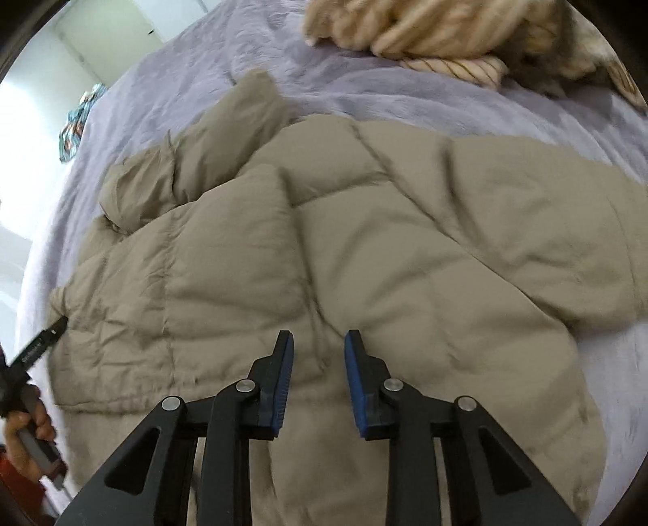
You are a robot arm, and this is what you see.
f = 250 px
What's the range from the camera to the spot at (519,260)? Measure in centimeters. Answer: about 10.7 cm
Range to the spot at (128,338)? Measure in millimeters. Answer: about 132 mm
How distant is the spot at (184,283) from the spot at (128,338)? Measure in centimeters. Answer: about 6.5 cm
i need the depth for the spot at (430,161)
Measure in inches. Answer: about 5.8 in
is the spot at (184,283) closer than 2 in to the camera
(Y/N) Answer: N
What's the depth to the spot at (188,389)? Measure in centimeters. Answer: about 11.6 cm
